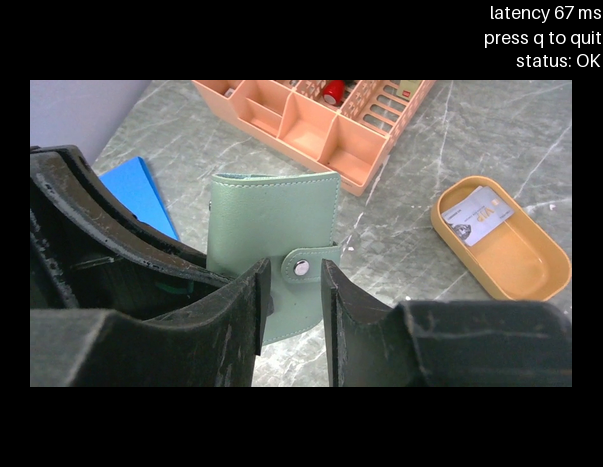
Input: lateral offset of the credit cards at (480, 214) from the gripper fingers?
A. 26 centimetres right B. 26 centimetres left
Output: A
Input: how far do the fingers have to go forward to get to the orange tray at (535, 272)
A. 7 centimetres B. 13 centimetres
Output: B
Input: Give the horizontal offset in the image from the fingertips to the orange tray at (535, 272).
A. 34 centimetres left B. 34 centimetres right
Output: B
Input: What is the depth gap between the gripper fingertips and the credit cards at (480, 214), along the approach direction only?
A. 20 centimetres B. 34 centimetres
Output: A
